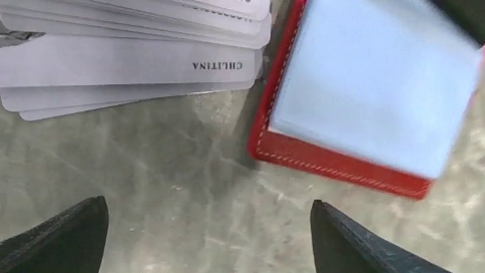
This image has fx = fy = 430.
(1) is the card holder at (358,123) more right than the gripper fingers
True or false?
Solution: true
(2) What distance along the pointing axis separates the jaws from the card holder at (358,123)? Use mm.
Solution: 39
